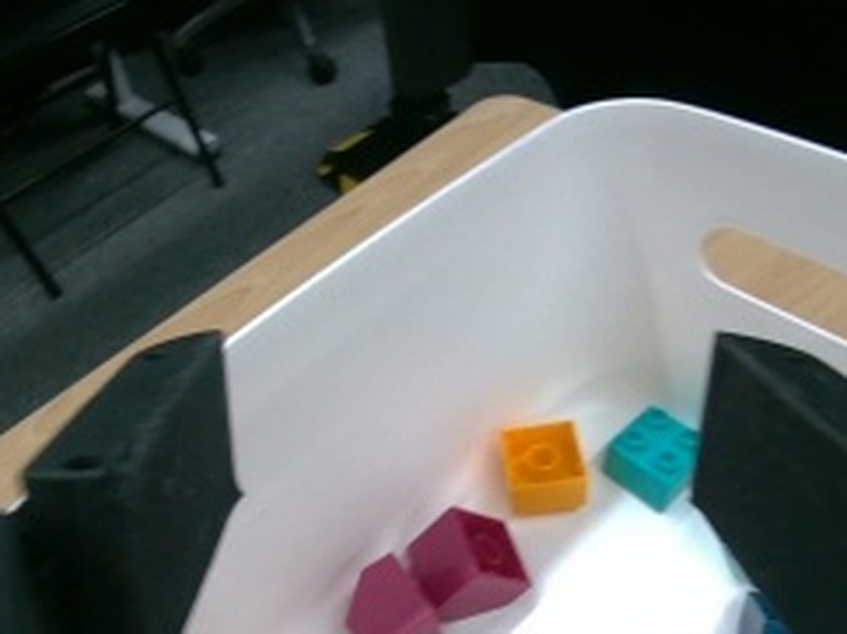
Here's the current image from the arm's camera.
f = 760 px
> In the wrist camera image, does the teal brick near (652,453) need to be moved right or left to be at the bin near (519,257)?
Left.
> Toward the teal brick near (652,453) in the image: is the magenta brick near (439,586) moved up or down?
Up.
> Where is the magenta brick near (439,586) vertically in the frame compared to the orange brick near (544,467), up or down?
Down.
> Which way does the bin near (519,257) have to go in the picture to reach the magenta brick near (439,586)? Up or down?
Down.
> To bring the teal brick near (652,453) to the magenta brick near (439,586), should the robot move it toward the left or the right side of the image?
Left.
